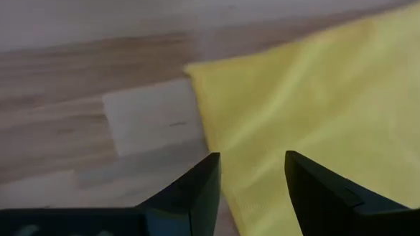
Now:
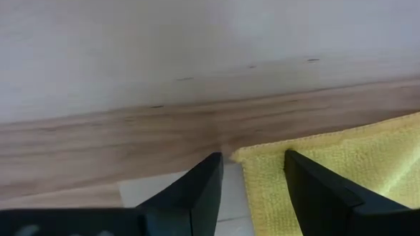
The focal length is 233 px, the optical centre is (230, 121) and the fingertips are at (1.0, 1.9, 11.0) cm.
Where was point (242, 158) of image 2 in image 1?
[189, 73]
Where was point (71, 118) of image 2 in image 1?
[68, 46]
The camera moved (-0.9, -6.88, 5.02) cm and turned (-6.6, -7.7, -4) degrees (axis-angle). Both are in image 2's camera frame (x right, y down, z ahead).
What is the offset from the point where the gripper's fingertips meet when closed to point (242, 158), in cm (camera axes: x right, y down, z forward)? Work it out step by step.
Same point in image 1: (189, 73)
Lens distortion: small
Corrected for the turn = (189, 73) rotated by (6.6, 7.7, 4) degrees = (224, 43)
Shift in y = 43 − 158 = -115 px
Pixels from centre = 43 − 121 = -78 px
Depth = (focal length × move down − pixels from centre × move ahead) / shift = (233 × (-6.88) − (-78) × 5.02) / (-115) = (-1603.04 − (-391.56)) / (-115) = -1211.48 / (-115) = 10.5 cm
Right of the camera = (x − centre x) × depth / focal length = (242 − 230) × 10.5 / 233 = 0.5 cm
Down from the camera = (y − centre y) × depth / focal length = (158 − 121) × 10.5 / 233 = 1.7 cm
From the fingertips = (right, down, depth) − fingertips = (0.5, 1.7, 10.5) − (1.0, 1.9, 11.0) = (-0.5, -0.2, -0.5) cm
If I closed now, would that point be between the fingertips? yes
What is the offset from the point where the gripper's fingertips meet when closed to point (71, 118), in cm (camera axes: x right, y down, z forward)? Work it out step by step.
Same point in image 1: (68, 46)
Lens distortion: small
Corrected for the turn = (68, 46) rotated by (6.6, 7.7, 4) degrees = (111, 13)
Shift in y = 13 − 118 = -105 px
Pixels from centre = 13 − 121 = -108 px
Depth = (focal length × move down − pixels from centre × move ahead) / shift = (233 × (-6.88) − (-108) × 5.02) / (-105) = (-1603.04 − (-542.16)) / (-105) = -1060.88 / (-105) = 10.1 cm
Right of the camera = (x − centre x) × depth / focal length = (71 − 230) × 10.1 / 233 = -6.9 cm
Down from the camera = (y − centre y) × depth / focal length = (118 − 121) × 10.1 / 233 = -0.1 cm
From the fingertips = (right, down, depth) − fingertips = (-6.9, -0.1, 10.1) − (1.0, 1.9, 11.0) = (-7.9, -2.0, -0.9) cm
If I closed now, would that point be between the fingertips? no
